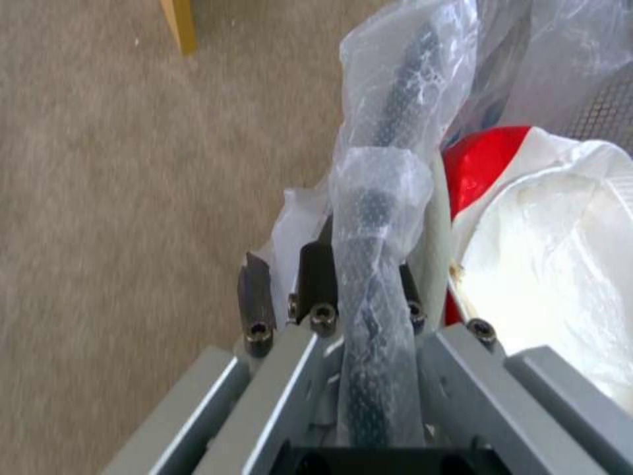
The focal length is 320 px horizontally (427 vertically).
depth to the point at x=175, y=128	45.2 cm
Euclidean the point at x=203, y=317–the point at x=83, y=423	13.8 cm
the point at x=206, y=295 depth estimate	38.4 cm
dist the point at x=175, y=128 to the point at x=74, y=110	13.5 cm
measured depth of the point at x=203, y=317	37.4 cm
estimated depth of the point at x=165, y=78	47.7 cm
